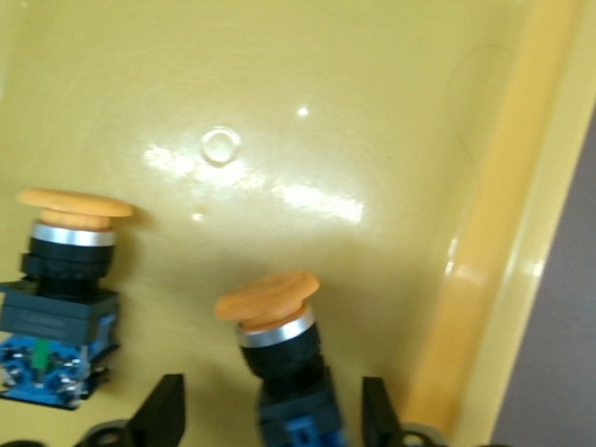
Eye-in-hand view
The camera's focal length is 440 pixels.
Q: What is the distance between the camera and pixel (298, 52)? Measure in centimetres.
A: 18.5 centimetres
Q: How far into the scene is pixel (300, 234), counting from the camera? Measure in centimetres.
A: 18.3 centimetres
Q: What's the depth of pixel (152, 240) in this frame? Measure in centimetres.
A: 18.4 centimetres
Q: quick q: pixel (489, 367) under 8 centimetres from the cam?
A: No
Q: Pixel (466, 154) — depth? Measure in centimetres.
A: 18.4 centimetres
